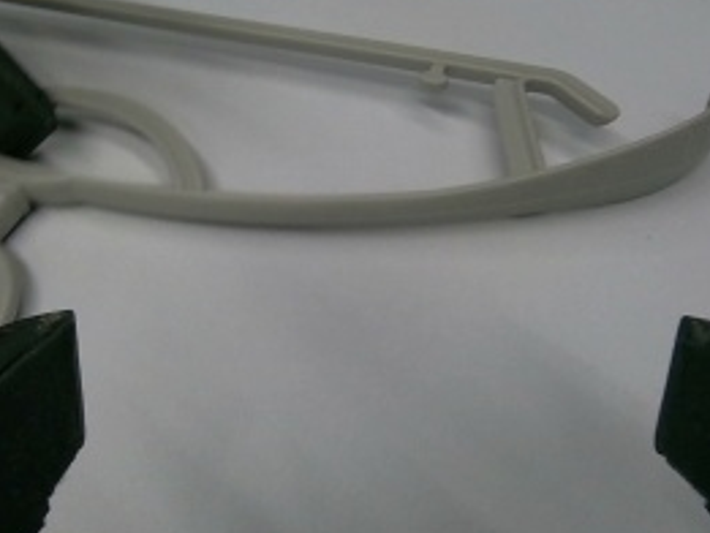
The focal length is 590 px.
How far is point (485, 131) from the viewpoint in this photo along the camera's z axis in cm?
21.3

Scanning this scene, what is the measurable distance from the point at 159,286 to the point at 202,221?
0.03 meters

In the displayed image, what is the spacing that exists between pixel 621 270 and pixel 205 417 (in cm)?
12.2

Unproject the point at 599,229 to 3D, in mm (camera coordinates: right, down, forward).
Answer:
(73, -11, 183)

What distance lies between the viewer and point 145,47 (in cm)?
24.8

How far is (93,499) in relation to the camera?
0.423 feet

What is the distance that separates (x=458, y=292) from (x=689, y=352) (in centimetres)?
8.5

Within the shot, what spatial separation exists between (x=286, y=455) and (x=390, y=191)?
93mm

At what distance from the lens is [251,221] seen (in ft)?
0.60

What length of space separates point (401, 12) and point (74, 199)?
0.16 meters

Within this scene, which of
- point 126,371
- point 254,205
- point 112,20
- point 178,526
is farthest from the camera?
point 112,20

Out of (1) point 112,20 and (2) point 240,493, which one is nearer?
(2) point 240,493

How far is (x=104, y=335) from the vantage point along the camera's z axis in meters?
0.16

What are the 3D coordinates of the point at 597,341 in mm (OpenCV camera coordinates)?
(62, 20, 158)

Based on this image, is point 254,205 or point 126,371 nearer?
point 126,371

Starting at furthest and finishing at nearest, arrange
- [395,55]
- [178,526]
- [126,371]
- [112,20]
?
[112,20], [395,55], [126,371], [178,526]

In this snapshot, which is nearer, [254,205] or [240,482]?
[240,482]

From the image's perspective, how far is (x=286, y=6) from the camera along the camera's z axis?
0.27m

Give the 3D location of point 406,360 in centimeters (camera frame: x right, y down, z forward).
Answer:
(1.3, 2.4, 15.3)

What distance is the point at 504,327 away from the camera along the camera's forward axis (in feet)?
0.53

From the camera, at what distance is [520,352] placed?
15.5 centimetres

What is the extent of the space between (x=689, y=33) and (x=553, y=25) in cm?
5.3

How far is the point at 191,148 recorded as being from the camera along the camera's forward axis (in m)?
0.21
